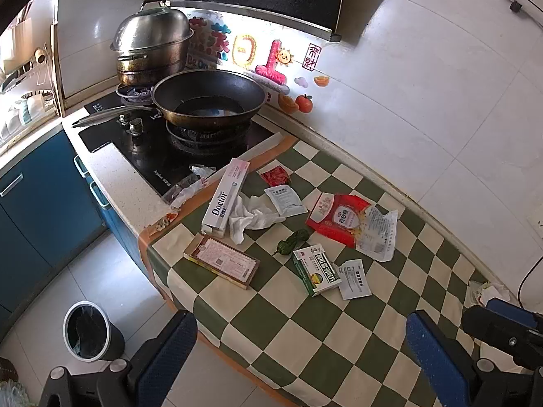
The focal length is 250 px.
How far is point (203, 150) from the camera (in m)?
0.598
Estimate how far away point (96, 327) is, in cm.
63.0
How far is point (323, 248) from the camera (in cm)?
57.6
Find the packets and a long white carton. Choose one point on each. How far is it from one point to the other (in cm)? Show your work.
Packets: at (355, 279), depth ≈ 55.1 cm
Long white carton: at (225, 199), depth ≈ 51.5 cm
Offset across the image ≈ 33.1 cm
Depth offset = 55.1 - 51.5 = 3.6 cm
Distance = √(offset across the image² + depth offset²) = √(33.1² + 3.6²) = 33.3 cm
